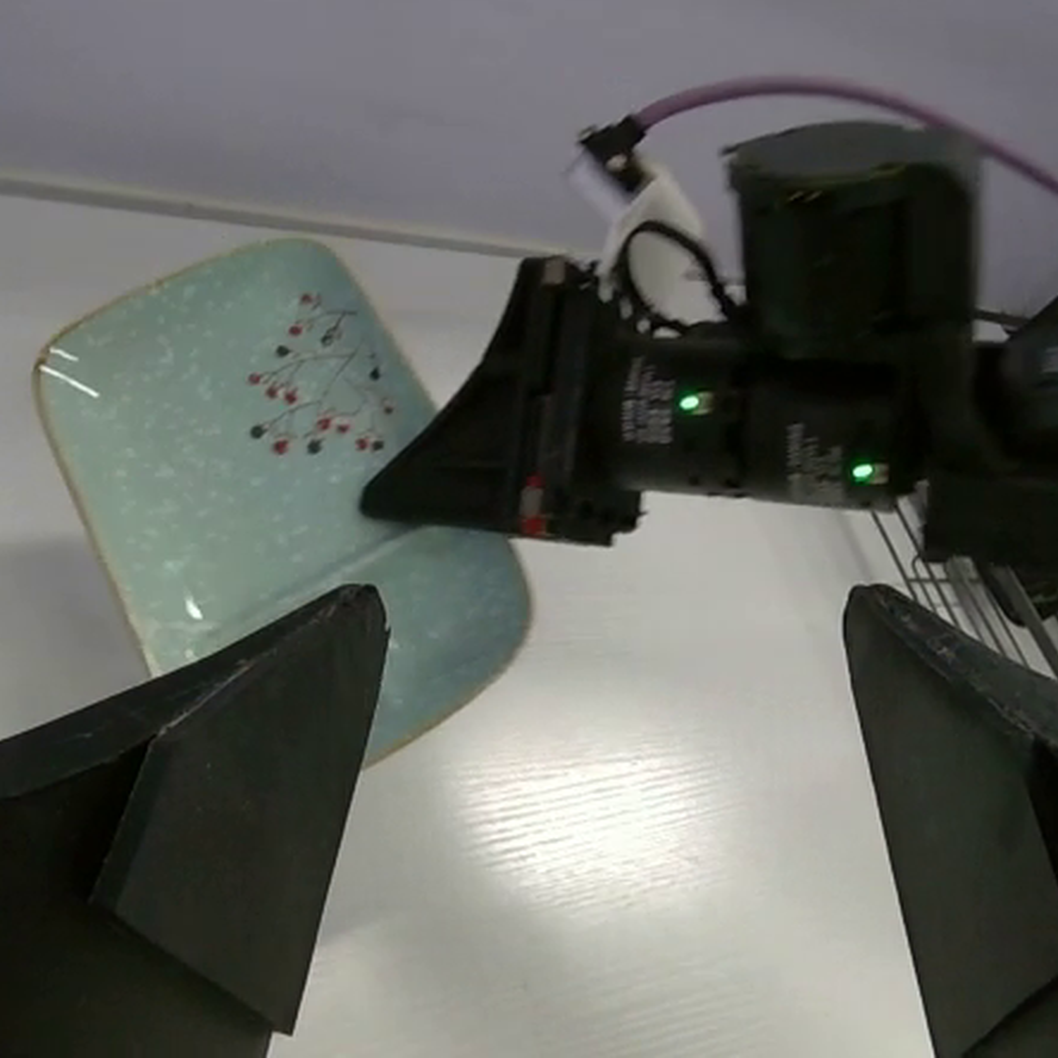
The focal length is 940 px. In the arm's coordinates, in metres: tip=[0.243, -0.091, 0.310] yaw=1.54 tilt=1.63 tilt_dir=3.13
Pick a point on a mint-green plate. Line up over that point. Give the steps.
Mint-green plate: at (225, 408)
Where the gripper would land: (338, 1037)
Error right in the image ≈ -0.101 m
Error up in the image ≈ 0.179 m
Image right, in the arm's axes = (cos(yaw), sin(yaw)) = (cos(1.54), sin(1.54)) = (0.031, 1.000)
Image up, in the arm's axes = (-sin(yaw), cos(yaw)) = (-1.000, 0.031)
Move = error right × image right + error up × image up = -0.101 × (0.031, 1.000) + 0.179 × (-1.000, 0.031) = (-0.182, -0.095) m
New position = tip + move = (0.243, -0.091) + (-0.182, -0.095) = (0.061, -0.186) m
Distance to move = √((-0.182)² + (-0.095)²) = 0.205 m
Lined up before the move (within 0.02 m)? 0.205 ≥ 0.02, so no
